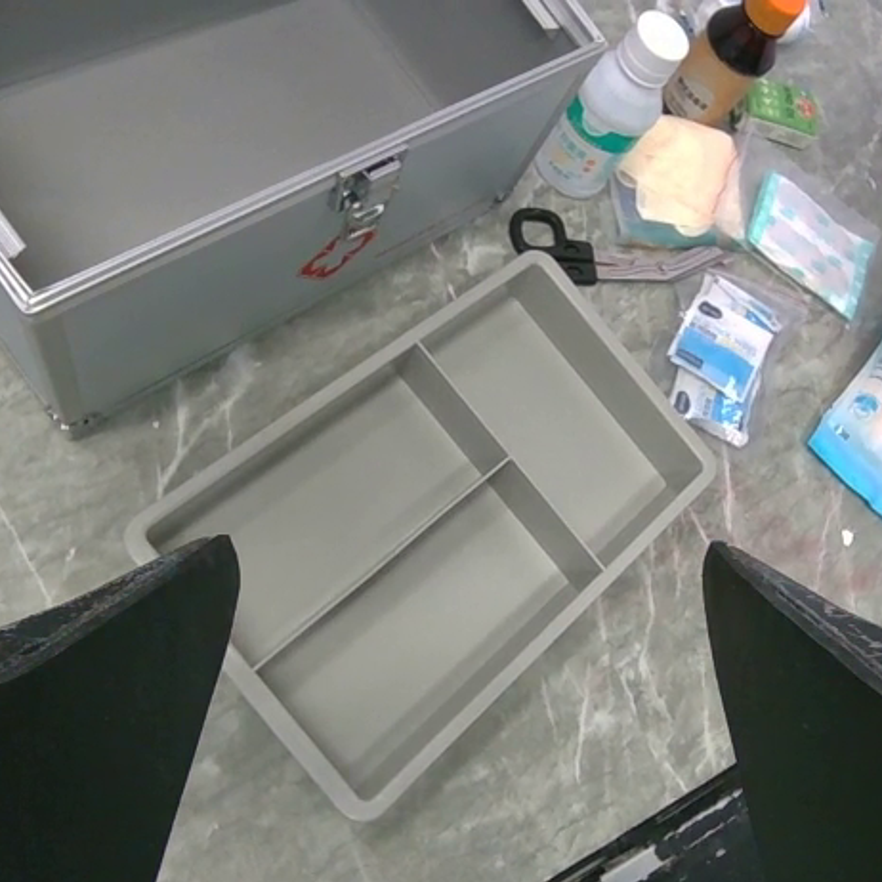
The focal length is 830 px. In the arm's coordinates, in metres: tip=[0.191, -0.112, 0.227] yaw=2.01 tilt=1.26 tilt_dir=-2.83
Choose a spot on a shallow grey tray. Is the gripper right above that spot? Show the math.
Shallow grey tray: pixel (449, 497)
Where the gripper would land: (292, 673)
Gap right in the picture ≈ 0.064 m
Gap up in the picture ≈ 0.084 m
Picture right, in the arm's axes = (cos(yaw), sin(yaw)) = (cos(2.01), sin(2.01)) = (-0.425, 0.905)
Picture up, in the arm's axes = (-sin(yaw), cos(yaw)) = (-0.905, -0.425)
Move = gap right × picture right + gap up × picture up = 0.064 × (-0.425, 0.905) + 0.084 × (-0.905, -0.425) = (-0.103, 0.022) m
New position = tip + move = (0.191, -0.112) + (-0.103, 0.022) = (0.088, -0.090) m
Length of the move = √((-0.103)² + 0.022²) = 0.105 m
Lined up (within 0.02 m)? 0.105 ≥ 0.02, so no
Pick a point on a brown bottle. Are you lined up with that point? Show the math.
Brown bottle: pixel (730, 58)
Where the gripper would land: (292, 673)
Gap right in the picture ≈ 0.196 m
Gap up in the picture ≈ 0.335 m
Picture right, in the arm's axes = (cos(yaw), sin(yaw)) = (cos(2.01), sin(2.01)) = (-0.425, 0.905)
Picture up, in the arm's axes = (-sin(yaw), cos(yaw)) = (-0.905, -0.425)
Move = gap right × picture right + gap up × picture up = 0.196 × (-0.425, 0.905) + 0.335 × (-0.905, -0.425) = (-0.386, 0.035) m
New position = tip + move = (0.191, -0.112) + (-0.386, 0.035) = (-0.195, -0.077) m
Length of the move = √((-0.386)² + 0.035²) = 0.388 m
Lined up (within 0.02 m)? 0.388 ≥ 0.02, so no
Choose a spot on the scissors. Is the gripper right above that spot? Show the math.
Scissors: pixel (651, 268)
Where the gripper would land: (292, 673)
Gap right in the picture ≈ 0.177 m
Gap up in the picture ≈ 0.232 m
Picture right, in the arm's axes = (cos(yaw), sin(yaw)) = (cos(2.01), sin(2.01)) = (-0.425, 0.905)
Picture up, in the arm's axes = (-sin(yaw), cos(yaw)) = (-0.905, -0.425)
Move = gap right × picture right + gap up × picture up = 0.177 × (-0.425, 0.905) + 0.232 × (-0.905, -0.425) = (-0.285, 0.062) m
New position = tip + move = (0.191, -0.112) + (-0.285, 0.062) = (-0.094, -0.050) m
Length of the move = √((-0.285)² + 0.062²) = 0.292 m
Lined up (within 0.02 m)? 0.292 ≥ 0.02, so no
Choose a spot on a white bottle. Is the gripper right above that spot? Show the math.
White bottle: pixel (611, 115)
Where the gripper would land: (292, 673)
Gap right in the picture ≈ 0.120 m
Gap up in the picture ≈ 0.270 m
Picture right, in the arm's axes = (cos(yaw), sin(yaw)) = (cos(2.01), sin(2.01)) = (-0.425, 0.905)
Picture up, in the arm's axes = (-sin(yaw), cos(yaw)) = (-0.905, -0.425)
Move = gap right × picture right + gap up × picture up = 0.120 × (-0.425, 0.905) + 0.270 × (-0.905, -0.425) = (-0.295, -0.006) m
New position = tip + move = (0.191, -0.112) + (-0.295, -0.006) = (-0.104, -0.118) m
Length of the move = √((-0.295)² + (-0.006)²) = 0.295 m
Lined up (within 0.02 m)? 0.295 ≥ 0.02, so no
